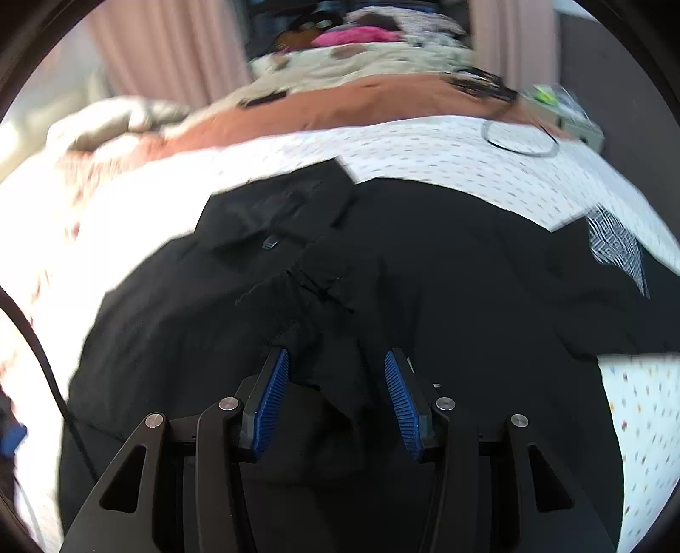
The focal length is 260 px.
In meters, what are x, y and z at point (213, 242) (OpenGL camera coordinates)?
(-0.141, 0.044, -0.274)

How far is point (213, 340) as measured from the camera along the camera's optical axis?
0.190 m

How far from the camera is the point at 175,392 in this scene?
0.539 feet

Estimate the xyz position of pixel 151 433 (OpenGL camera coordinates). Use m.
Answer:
(-0.053, -0.043, -0.052)

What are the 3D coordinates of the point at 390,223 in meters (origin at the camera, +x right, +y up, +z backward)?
(0.053, 0.058, -0.262)

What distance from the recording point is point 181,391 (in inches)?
6.52

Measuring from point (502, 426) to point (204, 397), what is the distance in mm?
186

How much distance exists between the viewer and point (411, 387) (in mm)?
84

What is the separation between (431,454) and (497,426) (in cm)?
2.4

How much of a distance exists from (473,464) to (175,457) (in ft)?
0.268

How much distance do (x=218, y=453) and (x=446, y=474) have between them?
0.055 metres

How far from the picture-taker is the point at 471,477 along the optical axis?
0.140ft

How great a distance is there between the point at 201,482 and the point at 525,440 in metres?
0.084

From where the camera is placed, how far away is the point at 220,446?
0.174 feet

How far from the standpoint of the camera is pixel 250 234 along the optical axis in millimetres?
273

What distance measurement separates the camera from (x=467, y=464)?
47mm

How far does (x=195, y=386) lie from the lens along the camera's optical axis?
16.9cm
